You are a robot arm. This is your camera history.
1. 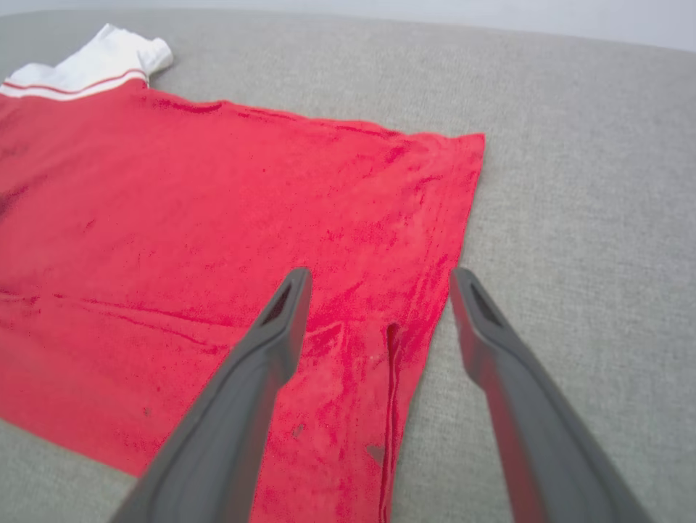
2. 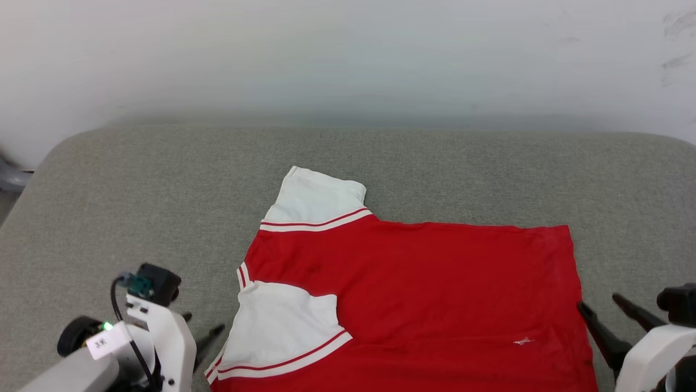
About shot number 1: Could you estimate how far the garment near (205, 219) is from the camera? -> Roughly 22.8 cm.
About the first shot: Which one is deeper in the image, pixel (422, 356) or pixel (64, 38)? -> Pixel (64, 38).
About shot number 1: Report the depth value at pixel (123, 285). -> Roughly 21.5 cm.
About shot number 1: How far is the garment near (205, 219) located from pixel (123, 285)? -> Roughly 5.9 cm.
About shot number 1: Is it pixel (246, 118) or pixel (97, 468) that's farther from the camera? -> Pixel (246, 118).
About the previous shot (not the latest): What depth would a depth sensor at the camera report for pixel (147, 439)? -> Roughly 17.9 cm.
